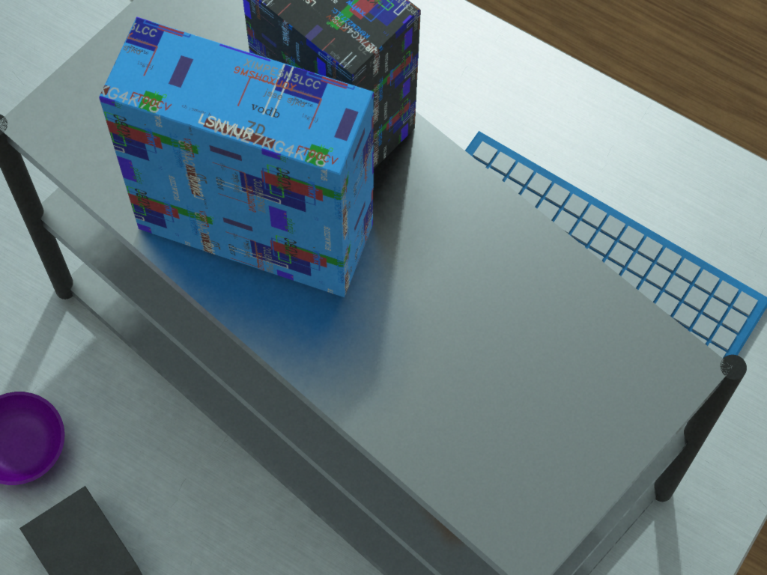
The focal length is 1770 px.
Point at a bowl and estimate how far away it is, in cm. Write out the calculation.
Position in the image: (28, 437)
Edge pixels: (32, 393), (32, 480)
Span in pixels = 480 - 393 = 87 px
True span ≈ 7.4 cm
Distance from the camera = focal length × true span / span in pixels = 1770 × 7.4 / 87 = 150.6 cm
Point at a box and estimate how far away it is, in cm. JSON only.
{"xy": [243, 154], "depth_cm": 105.3}
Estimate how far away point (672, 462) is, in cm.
139.3
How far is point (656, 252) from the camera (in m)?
1.552
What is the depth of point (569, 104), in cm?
162.6
